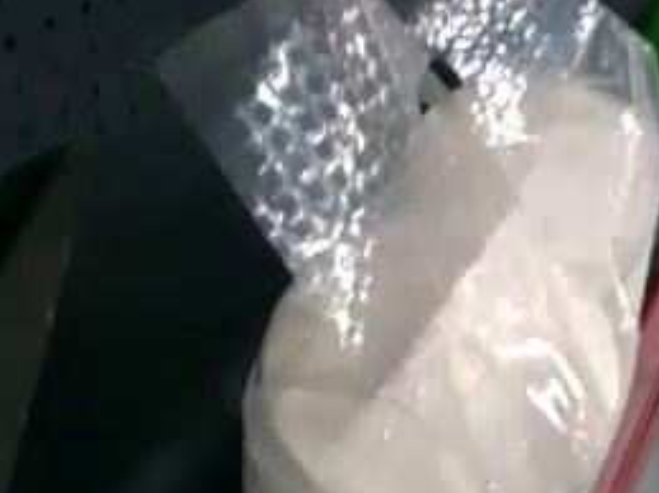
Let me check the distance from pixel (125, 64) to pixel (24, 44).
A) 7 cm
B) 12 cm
A)
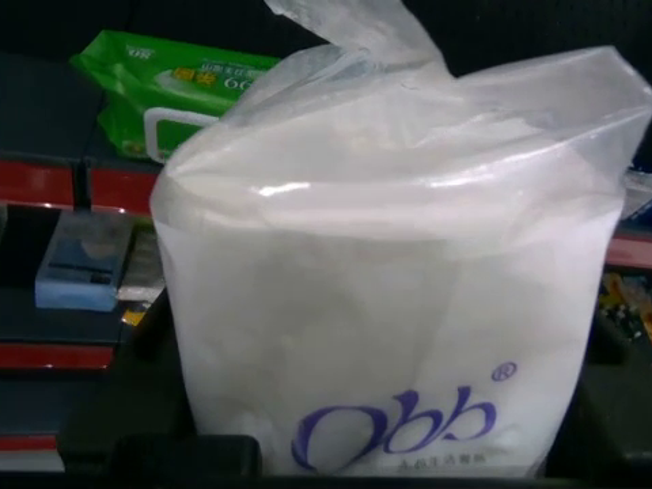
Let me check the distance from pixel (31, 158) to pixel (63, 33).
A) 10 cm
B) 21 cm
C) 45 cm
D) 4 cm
B)
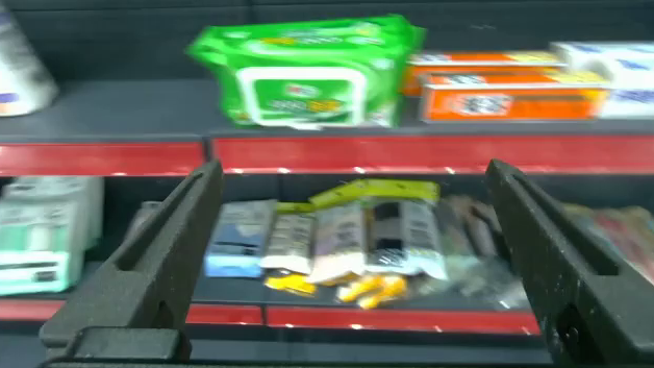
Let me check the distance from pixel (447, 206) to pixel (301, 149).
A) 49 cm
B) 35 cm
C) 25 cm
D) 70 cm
A)
